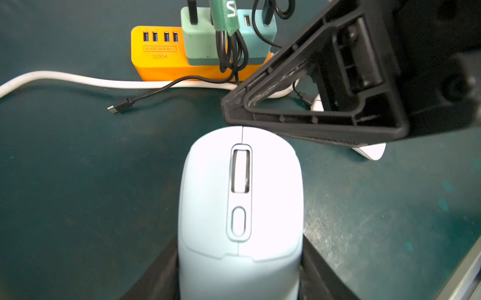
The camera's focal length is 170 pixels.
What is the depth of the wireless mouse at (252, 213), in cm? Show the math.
True size ≈ 5.5 cm
Edges: (178, 213), (303, 213)
Apparent size = 303 − 178 = 125 px
Depth = focal length × true size ÷ apparent size = 170 × 5.5 ÷ 125 = 7.5 cm
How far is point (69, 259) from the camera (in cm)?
15.0
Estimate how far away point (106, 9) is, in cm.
21.6
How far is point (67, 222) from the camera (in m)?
0.157
